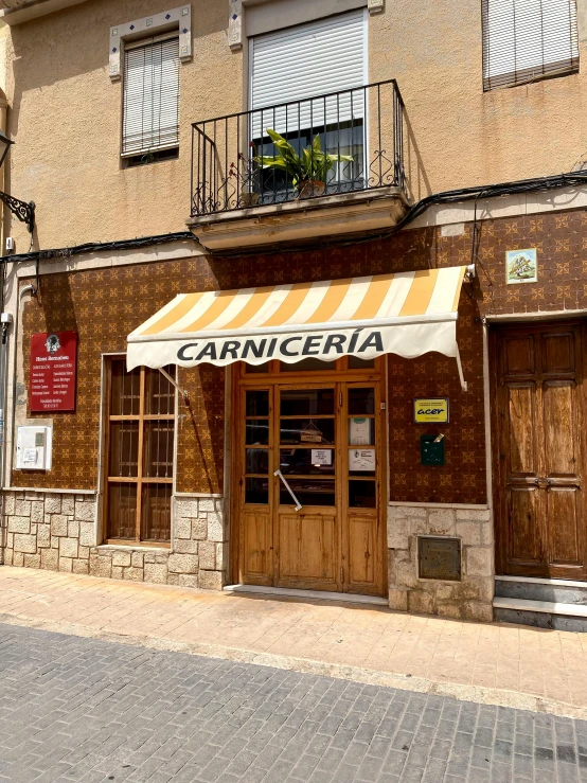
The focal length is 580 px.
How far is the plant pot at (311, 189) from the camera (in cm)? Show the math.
Edges: (298, 189), (325, 186)
Physical size: about 30.6 cm
Size in the image = sqrt((325 - 298)^2 + (189 - 186)^2) = 27 px
Distance from the camera = focal length * physical size / size in the image = 580 * 30.6 / 27 = 657.3 cm
